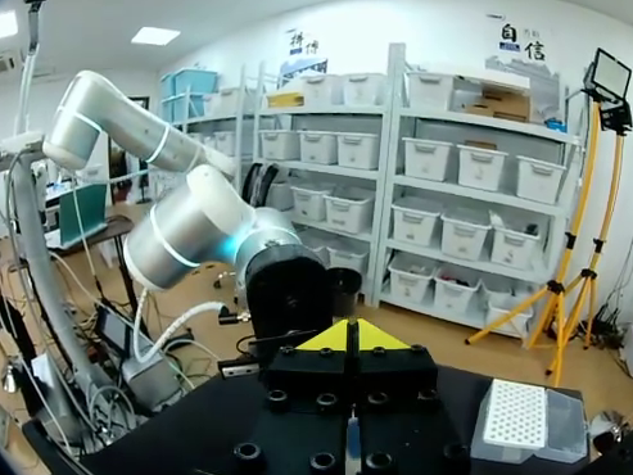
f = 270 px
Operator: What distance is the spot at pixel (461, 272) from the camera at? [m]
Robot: 1.690 metres.
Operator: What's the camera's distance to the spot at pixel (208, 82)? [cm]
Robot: 292.6 centimetres.
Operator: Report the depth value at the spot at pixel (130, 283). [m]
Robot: 1.237 metres.
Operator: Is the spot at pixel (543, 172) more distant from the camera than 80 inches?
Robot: No.
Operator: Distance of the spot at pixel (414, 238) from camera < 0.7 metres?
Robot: No.
